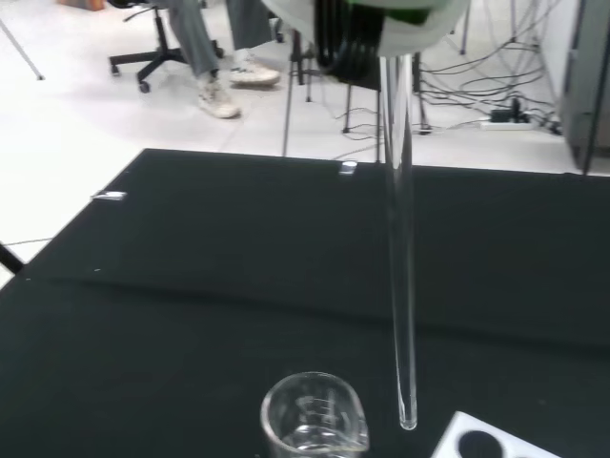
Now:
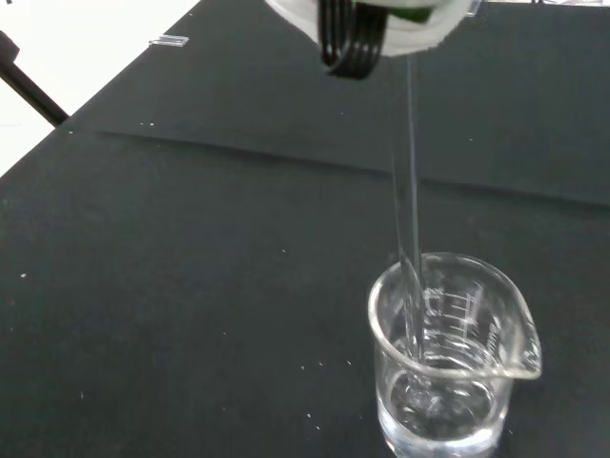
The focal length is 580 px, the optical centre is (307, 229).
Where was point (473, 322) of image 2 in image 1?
[336, 417]
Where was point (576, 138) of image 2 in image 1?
[419, 273]
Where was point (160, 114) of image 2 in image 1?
[104, 260]
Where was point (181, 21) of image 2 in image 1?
[119, 178]
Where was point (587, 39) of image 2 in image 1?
[431, 193]
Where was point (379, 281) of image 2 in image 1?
[269, 394]
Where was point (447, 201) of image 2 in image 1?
[328, 325]
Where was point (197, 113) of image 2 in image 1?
[135, 258]
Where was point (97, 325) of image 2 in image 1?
[60, 441]
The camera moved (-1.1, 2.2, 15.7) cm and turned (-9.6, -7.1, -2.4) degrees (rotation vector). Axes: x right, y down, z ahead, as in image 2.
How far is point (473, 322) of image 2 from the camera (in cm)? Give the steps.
In image 1: (336, 417)
Lens distortion: small
Without the rotation = (336, 417) rotated by (9.6, 7.1, 2.4) degrees = (401, 318)
Disparity in x = 401 - 473 = -72 px
Pixels from centre = 401 - 307 = 94 px
Depth = (focal length × move right - pixels from centre × move ahead) / disparity = (580 × (-1.1) - 94 × 15.7) / (-72) = (-638 - 1475.8) / (-72) = -2113.8 / (-72) = 29.4 cm
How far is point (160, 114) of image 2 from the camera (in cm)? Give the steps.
In image 1: (104, 260)
Lens distortion: small
Without the rotation = (104, 260) rotated by (9.6, 7.1, 2.4) degrees = (182, 156)
Disparity in y = 156 - 114 = 42 px
Pixels from centre = 156 - 229 = -73 px
Depth = (focal length × move down - pixels from centre × move ahead) / disparity = (580 × 2.2 - (-73) × 15.7) / 42 = (1276 - (-1146.1)) / 42 = 2422.1 / 42 = 57.7 cm
